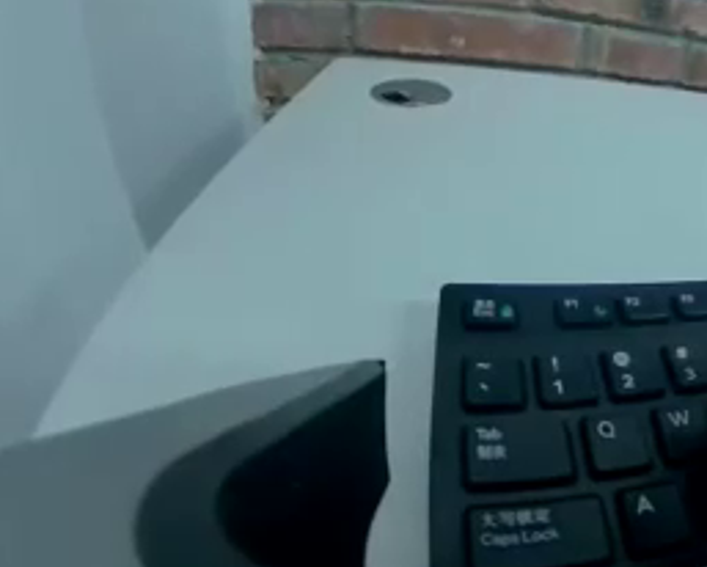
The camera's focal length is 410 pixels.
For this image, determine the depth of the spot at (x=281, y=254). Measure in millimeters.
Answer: 196 millimeters.
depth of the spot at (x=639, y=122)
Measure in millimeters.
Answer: 261 millimeters.
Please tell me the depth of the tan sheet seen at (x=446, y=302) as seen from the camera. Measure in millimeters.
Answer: No tan sheet visible.
